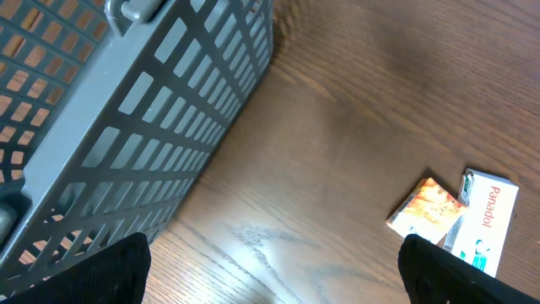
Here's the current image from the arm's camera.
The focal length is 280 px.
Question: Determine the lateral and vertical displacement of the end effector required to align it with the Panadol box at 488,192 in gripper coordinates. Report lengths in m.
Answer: 0.260 m right, then 0.115 m down.

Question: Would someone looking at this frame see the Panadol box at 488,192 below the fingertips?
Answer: No.

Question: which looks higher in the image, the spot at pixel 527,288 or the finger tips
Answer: The finger tips.

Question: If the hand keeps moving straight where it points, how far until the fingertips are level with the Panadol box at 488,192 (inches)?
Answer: 7.9 in.

